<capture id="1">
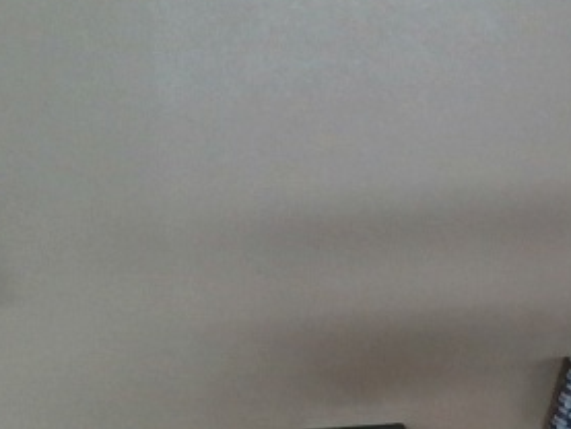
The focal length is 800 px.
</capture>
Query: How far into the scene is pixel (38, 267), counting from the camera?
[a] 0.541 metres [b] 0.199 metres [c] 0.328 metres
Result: a
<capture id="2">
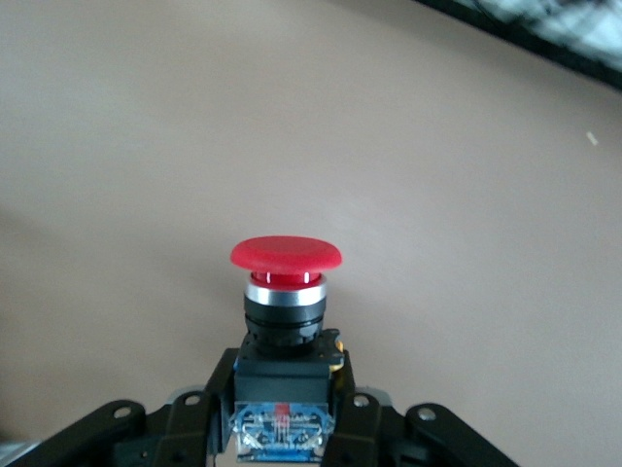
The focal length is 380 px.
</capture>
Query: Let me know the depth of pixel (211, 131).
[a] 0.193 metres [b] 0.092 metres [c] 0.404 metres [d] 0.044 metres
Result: c
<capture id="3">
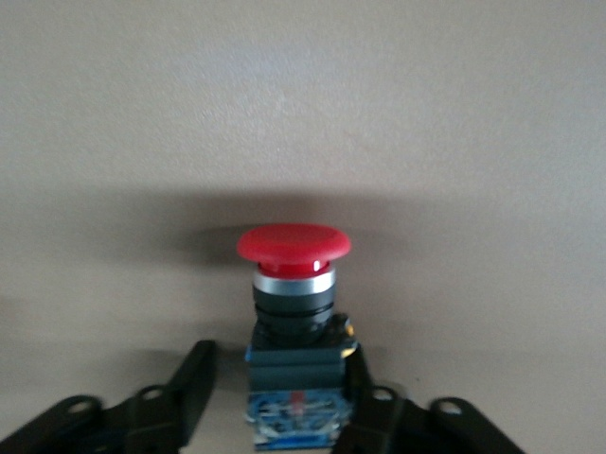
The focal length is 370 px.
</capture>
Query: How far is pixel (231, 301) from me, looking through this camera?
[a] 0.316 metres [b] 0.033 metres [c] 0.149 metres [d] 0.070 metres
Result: c
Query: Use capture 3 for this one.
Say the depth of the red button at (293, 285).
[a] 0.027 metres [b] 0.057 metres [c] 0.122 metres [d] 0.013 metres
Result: c
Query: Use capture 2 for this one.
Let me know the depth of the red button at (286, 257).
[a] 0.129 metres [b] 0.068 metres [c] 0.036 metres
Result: a
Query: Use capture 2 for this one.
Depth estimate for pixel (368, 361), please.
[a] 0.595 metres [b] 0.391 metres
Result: b
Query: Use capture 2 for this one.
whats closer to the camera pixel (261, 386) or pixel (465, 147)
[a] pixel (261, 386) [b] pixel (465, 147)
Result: a
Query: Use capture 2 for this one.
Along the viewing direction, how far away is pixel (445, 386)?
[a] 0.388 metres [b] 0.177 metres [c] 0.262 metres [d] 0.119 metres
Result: a
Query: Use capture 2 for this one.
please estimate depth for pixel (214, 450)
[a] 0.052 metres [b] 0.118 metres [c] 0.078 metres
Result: b
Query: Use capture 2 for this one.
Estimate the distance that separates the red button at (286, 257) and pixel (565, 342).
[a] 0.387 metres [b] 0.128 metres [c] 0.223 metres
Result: a
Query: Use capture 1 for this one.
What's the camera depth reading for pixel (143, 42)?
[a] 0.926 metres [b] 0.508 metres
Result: b
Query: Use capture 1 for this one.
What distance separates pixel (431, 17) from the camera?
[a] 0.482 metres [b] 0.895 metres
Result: a
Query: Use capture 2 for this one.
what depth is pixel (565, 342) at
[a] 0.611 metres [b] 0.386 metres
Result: b
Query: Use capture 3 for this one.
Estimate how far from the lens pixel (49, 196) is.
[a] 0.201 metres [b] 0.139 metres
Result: b
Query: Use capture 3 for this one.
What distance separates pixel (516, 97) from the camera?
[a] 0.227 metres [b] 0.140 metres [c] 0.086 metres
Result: b
